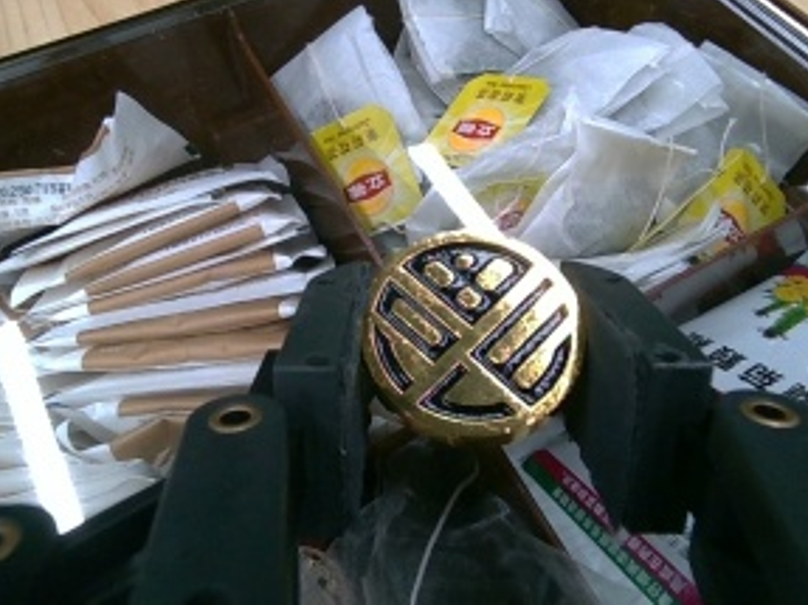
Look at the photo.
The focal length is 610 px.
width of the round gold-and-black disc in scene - 3.1 cm.
